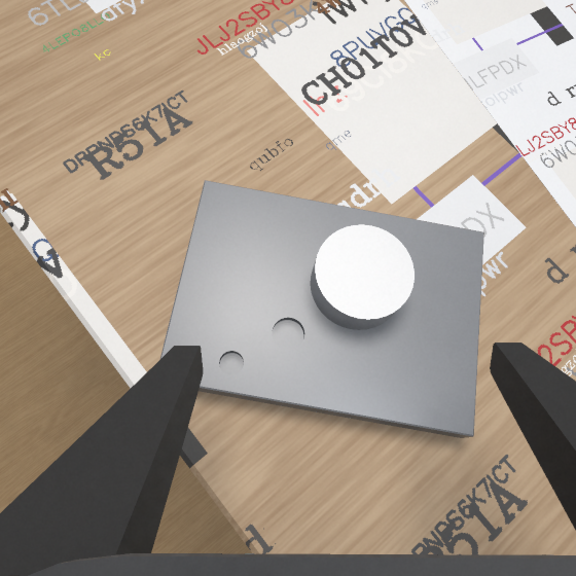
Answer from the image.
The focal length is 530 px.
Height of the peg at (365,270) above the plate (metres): 0.015
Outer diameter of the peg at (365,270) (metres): 0.034
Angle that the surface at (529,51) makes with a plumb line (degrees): 90
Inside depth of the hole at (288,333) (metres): 0.003
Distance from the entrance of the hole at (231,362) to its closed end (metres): 0.003
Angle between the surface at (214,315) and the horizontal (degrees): 0
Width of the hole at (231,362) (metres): 0.008
